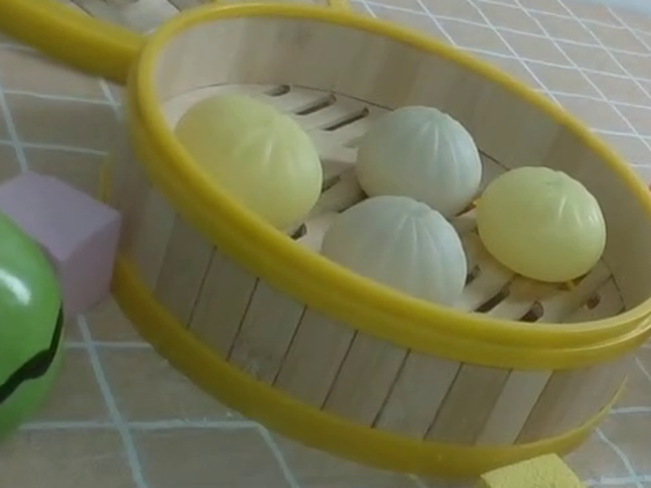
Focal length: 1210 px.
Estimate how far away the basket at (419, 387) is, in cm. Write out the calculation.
Actual span ≈ 19.1 cm
Opposite edges: (128, 133), (631, 359)
Span in pixels = √((631 − 128)² + (359 − 133)²) = 551 px
Distance = focal length × actual span ÷ span in pixels = 1210 × 19.1 ÷ 551 = 41.9 cm
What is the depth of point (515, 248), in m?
0.492
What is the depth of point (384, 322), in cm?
38.3
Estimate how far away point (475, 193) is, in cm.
51.1
